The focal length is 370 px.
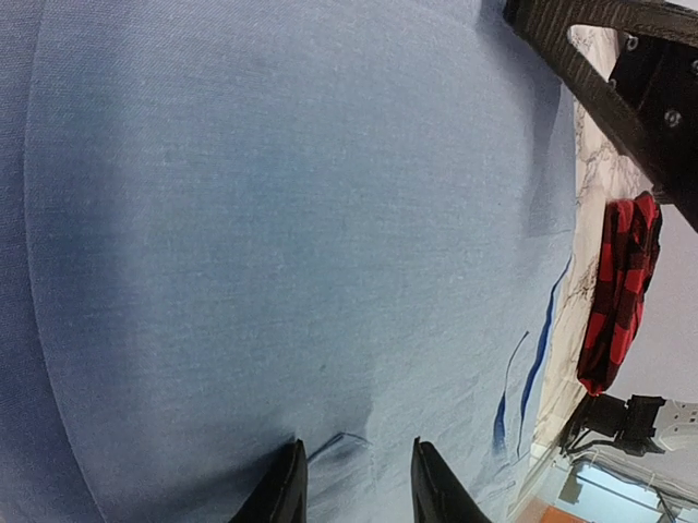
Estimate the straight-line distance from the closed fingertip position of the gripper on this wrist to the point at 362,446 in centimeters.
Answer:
1.7

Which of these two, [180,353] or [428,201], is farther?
[428,201]

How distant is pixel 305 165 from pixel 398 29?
0.156ft

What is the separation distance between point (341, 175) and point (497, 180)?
0.072 meters

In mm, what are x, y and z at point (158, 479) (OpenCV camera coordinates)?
(-45, 49, 67)

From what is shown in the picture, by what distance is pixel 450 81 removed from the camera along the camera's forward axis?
100 millimetres

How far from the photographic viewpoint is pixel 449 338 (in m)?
0.128

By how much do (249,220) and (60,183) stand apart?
0.038m

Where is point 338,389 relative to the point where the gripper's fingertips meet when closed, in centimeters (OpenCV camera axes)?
(-0.6, -2.0, 0.3)

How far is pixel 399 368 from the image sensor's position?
11.2 centimetres

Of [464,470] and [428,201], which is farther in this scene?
[464,470]

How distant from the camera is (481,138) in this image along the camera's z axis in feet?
0.378

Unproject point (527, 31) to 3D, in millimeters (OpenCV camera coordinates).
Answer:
(50, -70, 85)

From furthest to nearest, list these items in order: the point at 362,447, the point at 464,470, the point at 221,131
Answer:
the point at 464,470 > the point at 362,447 > the point at 221,131

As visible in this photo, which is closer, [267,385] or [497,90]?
[267,385]

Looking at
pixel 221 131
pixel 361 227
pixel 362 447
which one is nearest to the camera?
pixel 221 131

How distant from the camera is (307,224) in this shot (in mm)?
80

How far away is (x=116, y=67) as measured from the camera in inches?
1.94

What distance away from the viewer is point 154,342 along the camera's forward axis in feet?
0.208

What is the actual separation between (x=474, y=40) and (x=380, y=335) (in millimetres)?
102

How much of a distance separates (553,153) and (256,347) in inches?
6.47

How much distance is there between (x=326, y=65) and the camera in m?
0.074

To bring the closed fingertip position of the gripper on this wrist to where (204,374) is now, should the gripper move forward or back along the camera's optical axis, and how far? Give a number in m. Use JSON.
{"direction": "back", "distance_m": 0.022}

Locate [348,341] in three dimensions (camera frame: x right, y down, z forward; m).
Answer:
(-0.002, 0.019, 0.095)

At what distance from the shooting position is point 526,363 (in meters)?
0.191

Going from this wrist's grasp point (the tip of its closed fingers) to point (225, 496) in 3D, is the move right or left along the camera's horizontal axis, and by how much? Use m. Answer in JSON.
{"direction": "left", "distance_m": 0.035}
